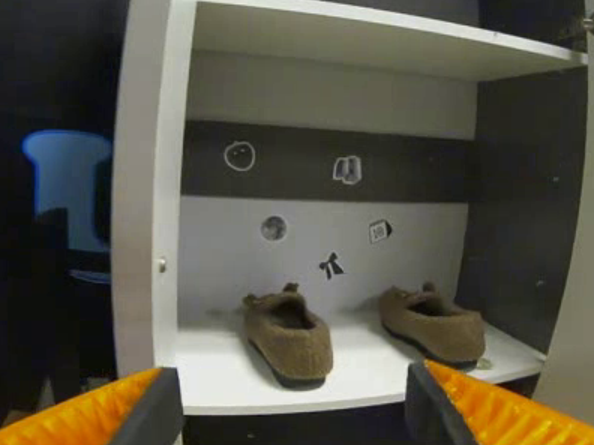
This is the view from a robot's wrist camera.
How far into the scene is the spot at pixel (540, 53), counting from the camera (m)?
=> It's about 0.498 metres away.
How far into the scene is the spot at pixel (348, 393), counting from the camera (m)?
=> It's about 0.539 metres away.
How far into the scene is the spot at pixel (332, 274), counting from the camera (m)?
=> It's about 0.781 metres away.
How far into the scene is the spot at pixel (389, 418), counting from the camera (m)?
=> It's about 0.744 metres away.
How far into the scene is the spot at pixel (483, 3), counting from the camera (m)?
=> It's about 0.723 metres away.
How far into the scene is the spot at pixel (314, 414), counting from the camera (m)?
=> It's about 0.755 metres away.
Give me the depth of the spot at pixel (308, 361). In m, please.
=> It's about 0.546 metres away.
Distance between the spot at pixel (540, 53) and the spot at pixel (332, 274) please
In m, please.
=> Best guess: 0.494 metres.
